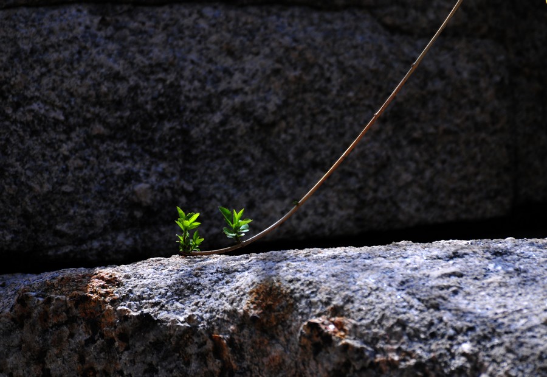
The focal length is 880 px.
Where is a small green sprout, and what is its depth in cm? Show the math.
Location: (186, 228)
Endpoints: (182, 209), (189, 253)
Apparent size = √((189 − 182)² + (253 − 209)²) = 45 px
Physical size ≈ 5.0 cm
Depth = focal length × physical size ÷ apparent size = 880 × 5.0 ÷ 45 = 97.8 cm
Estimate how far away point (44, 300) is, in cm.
92.7
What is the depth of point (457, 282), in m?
0.840
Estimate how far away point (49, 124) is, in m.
1.118
